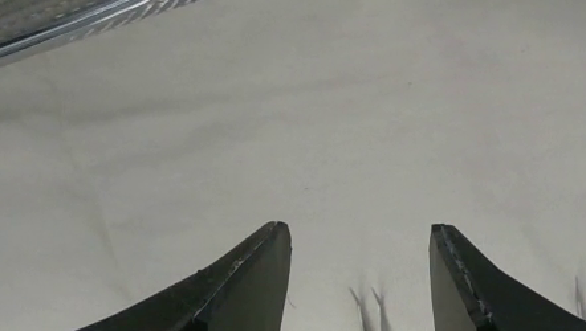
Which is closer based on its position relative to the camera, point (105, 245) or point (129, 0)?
point (129, 0)

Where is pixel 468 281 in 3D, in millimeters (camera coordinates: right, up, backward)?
(31, -20, -97)

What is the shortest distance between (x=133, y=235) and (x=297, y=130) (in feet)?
0.388

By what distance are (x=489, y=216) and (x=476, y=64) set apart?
0.234 feet

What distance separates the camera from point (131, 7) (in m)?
0.220

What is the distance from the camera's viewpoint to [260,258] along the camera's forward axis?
11.7 centimetres

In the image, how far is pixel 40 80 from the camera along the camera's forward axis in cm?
32.8

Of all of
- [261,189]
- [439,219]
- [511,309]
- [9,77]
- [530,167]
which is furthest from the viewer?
[9,77]

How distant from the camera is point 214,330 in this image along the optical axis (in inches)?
3.38

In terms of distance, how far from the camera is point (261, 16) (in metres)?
0.274

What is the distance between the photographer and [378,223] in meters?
0.281

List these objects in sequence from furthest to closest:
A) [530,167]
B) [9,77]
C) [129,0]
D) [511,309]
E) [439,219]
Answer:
[9,77], [439,219], [530,167], [129,0], [511,309]

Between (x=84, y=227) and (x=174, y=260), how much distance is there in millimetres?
57

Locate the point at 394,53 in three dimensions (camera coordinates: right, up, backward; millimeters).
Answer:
(46, 50, -255)

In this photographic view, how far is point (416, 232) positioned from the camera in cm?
27.5

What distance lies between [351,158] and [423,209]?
0.042 metres

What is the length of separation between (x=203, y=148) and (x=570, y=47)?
183 mm

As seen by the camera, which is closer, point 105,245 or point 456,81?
point 456,81

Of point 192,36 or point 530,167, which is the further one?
point 192,36

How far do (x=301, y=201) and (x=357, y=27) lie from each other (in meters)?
0.091

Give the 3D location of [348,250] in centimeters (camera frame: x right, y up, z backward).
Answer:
(2.9, -4.3, -29.1)

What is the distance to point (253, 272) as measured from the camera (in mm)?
111

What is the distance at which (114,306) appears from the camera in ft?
1.168
